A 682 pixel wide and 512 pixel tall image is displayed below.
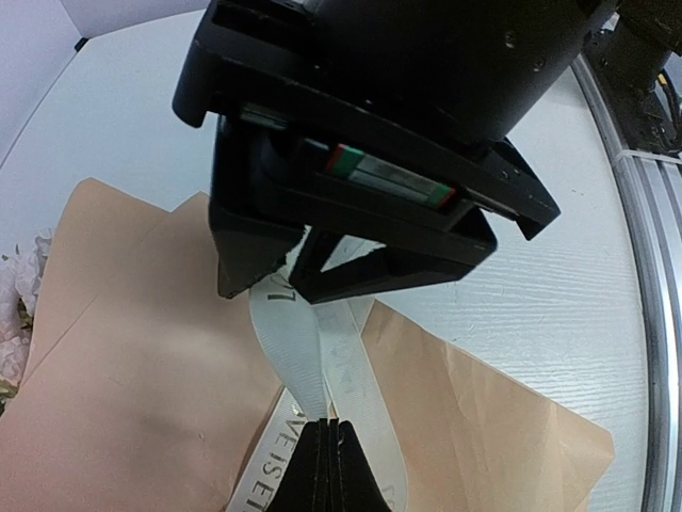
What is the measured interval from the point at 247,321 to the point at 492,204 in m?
0.140

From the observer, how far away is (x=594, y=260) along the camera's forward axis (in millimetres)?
213

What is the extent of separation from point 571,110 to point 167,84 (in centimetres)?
41.6

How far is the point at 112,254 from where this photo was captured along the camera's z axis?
195 mm

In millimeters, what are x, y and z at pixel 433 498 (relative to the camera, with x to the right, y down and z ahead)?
(47, 115, 136)

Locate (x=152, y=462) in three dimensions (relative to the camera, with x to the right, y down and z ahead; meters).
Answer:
(-0.088, 0.105, 0.143)

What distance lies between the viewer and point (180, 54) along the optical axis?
37.0cm

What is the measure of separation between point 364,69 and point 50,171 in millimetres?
419

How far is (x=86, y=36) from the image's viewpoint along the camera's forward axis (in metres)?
0.487

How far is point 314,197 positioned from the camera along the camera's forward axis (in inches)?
2.58

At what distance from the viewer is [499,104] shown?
60mm

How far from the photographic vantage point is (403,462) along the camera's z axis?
0.148 metres

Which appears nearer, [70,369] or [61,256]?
[70,369]

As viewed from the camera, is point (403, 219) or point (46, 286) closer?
point (403, 219)

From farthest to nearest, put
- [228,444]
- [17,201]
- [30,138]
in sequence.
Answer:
1. [30,138]
2. [17,201]
3. [228,444]

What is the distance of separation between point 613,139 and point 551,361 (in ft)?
0.690

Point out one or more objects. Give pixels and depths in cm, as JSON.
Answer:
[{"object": "ribbon", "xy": [286, 341], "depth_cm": 11.9}]

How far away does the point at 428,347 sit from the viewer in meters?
0.158
